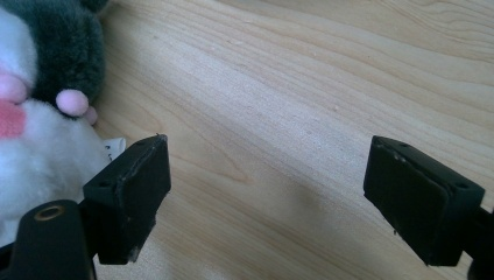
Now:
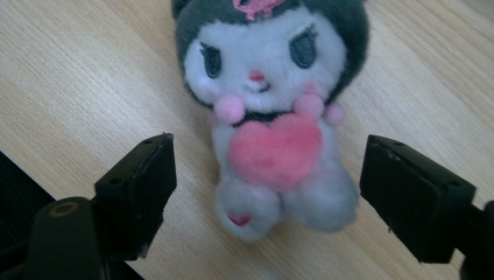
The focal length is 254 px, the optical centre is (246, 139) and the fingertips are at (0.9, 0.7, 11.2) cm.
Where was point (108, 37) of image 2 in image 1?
out of view
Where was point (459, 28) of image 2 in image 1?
[233, 23]
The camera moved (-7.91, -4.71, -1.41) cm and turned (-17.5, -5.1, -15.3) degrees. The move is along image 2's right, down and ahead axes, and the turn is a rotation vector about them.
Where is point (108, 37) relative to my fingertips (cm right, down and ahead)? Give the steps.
Match in image 1: out of view, so can't triangulate
Depth ≈ 12.7 cm
Right of the camera = (x - centre x) · depth / focal length = (108 - 246) · 12.7 / 254 = -6.9 cm
Down from the camera = (y - centre y) · depth / focal length = (37 - 139) · 12.7 / 254 = -5.1 cm
From the fingertips = (right, down, depth) - fingertips = (-6.9, -5.1, 12.7) - (0.9, 0.7, 11.2) = (-7.8, -5.8, 1.5) cm
Between the fingers? no
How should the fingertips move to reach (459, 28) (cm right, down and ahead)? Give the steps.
Match in image 1: (233, 23)
Lens distortion: small
With the camera's turn undone = (233, 23) rotated by (17.5, 5.1, 15.3) degrees = (305, -86)
Disparity in x = 305 - 459 = -154 px
Pixels from centre = 305 - 246 = 59 px
Depth = (focal length · move right - pixels from centre · move ahead) / disparity = (254 · (-7.91) - 59 · (-1.41)) / (-154) = (-2009.14 - (-83.19)) / (-154) = -1925.95 / (-154) = 12.5 cm
Right of the camera = (x - centre x) · depth / focal length = (459 - 246) · 12.5 / 254 = 10.5 cm
Down from the camera = (y - centre y) · depth / focal length = (28 - 139) · 12.5 / 254 = -5.5 cm
From the fingertips = (right, down, depth) - fingertips = (10.5, -5.5, 12.5) - (0.9, 0.7, 11.2) = (9.6, -6.2, 1.3) cm
Between the fingers? no
